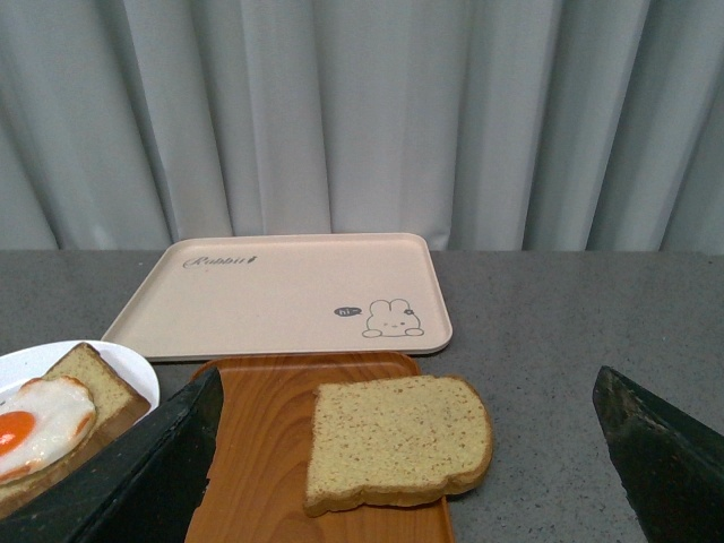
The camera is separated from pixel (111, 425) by 13.5 inches.
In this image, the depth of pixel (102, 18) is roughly 21.2 inches.
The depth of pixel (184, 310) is 21.4 inches.
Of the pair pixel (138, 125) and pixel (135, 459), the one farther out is pixel (138, 125).
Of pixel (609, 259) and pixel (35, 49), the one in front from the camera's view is pixel (35, 49).
